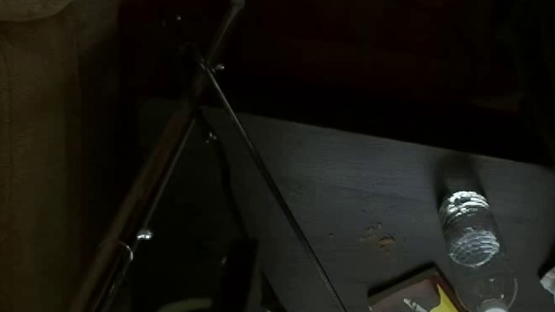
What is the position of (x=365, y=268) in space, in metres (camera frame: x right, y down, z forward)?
(0.115, 0.148, 0.796)

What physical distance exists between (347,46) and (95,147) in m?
0.465

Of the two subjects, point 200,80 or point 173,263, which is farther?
point 173,263

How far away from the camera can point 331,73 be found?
1.132m

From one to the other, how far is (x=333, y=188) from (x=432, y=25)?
18.36 inches

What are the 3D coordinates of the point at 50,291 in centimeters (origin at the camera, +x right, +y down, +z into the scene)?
(-34.8, 20.9, 95.3)

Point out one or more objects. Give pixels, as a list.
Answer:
- clear plastic bottle [475, 248]

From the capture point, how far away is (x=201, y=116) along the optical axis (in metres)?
0.709

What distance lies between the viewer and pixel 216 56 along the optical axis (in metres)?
0.776

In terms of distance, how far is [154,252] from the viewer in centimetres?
81.4

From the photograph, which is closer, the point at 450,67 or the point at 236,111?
the point at 236,111

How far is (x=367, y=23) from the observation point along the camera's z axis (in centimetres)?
108.1

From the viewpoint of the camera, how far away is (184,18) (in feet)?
3.602

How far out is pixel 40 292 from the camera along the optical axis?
0.923 metres

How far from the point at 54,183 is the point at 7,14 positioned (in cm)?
26.0

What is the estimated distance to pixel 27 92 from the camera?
0.753m

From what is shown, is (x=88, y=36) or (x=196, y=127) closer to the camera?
(x=196, y=127)

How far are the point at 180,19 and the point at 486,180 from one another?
62.2 centimetres
